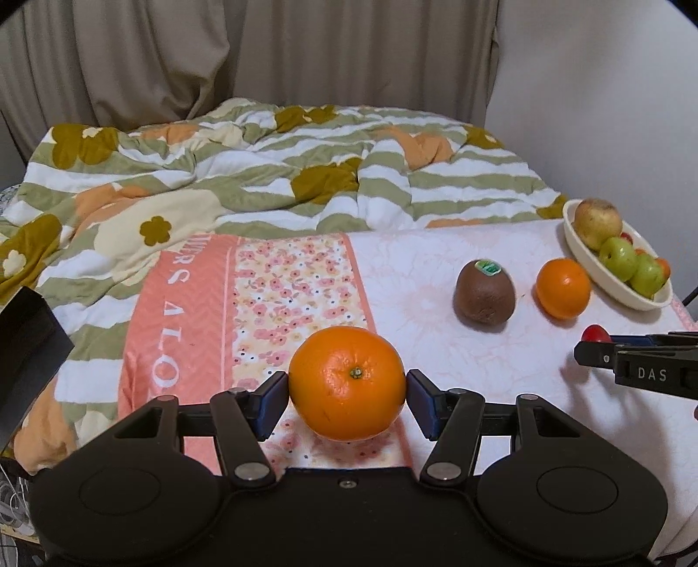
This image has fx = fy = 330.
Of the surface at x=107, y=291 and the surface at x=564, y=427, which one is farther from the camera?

The surface at x=107, y=291.

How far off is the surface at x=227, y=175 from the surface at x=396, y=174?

Roughly 40.4 cm.

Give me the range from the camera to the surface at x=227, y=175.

Roughly 71.0 cm.

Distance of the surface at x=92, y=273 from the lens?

Roughly 49.0 cm.

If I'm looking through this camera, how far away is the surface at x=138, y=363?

Roughly 19.6 cm.

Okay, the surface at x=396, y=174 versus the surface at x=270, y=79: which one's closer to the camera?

The surface at x=396, y=174.

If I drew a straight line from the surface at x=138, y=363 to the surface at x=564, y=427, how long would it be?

Roughly 24.6 cm.

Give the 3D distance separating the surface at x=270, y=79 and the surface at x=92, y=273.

Roughly 102.7 cm.

